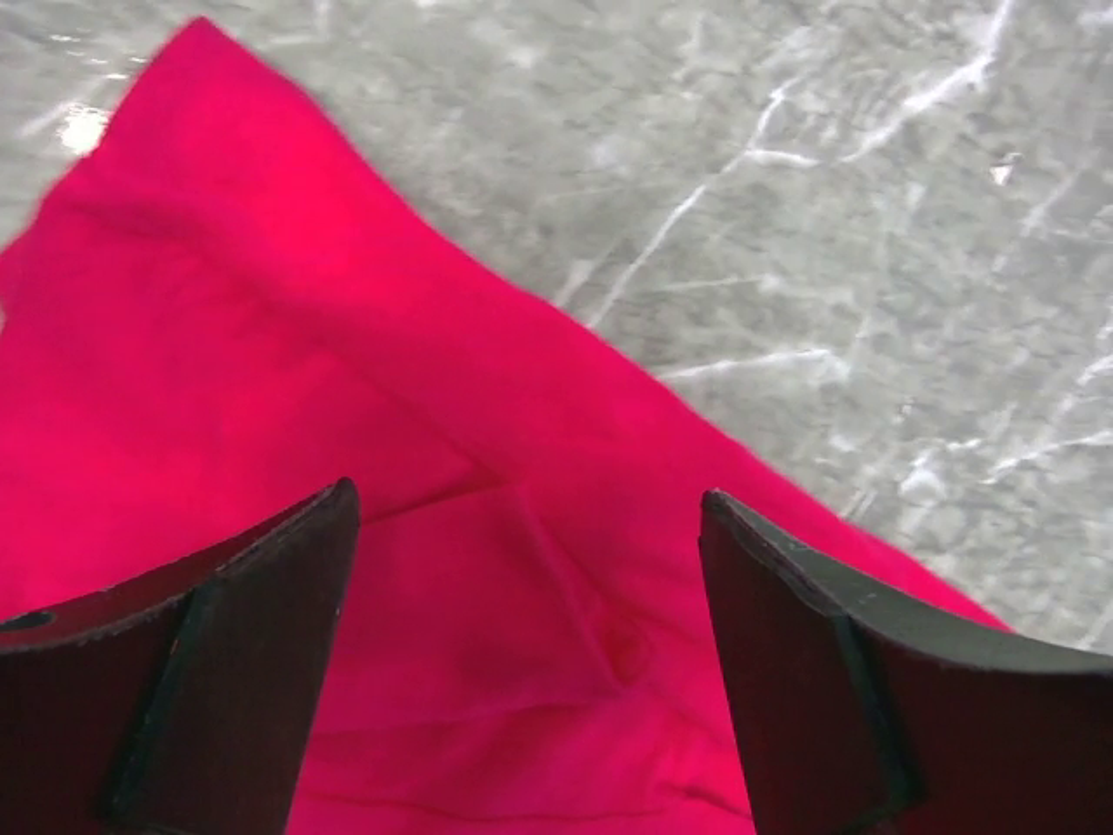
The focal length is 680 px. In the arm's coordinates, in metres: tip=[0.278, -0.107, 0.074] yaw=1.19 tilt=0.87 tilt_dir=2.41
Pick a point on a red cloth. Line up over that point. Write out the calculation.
Red cloth: at (240, 331)
Spot straight below the gripper: (462, 467)
Error right in the picture ≈ -0.060 m
Error up in the picture ≈ 0.039 m
Picture right, in the arm's axes = (cos(yaw), sin(yaw)) = (cos(1.19), sin(1.19)) = (0.372, 0.928)
Picture up, in the arm's axes = (-sin(yaw), cos(yaw)) = (-0.928, 0.372)
Move = error right × picture right + error up × picture up = -0.060 × (0.372, 0.928) + 0.039 × (-0.928, 0.372) = (-0.059, -0.041) m
Goal = tip + move = (0.278, -0.107) + (-0.059, -0.041) = (0.219, -0.148) m
Distance to move = √((-0.059)² + (-0.041)²) = 0.072 m
Lined up to begin with (within 0.02 m)? 0.072 ≥ 0.02, so no
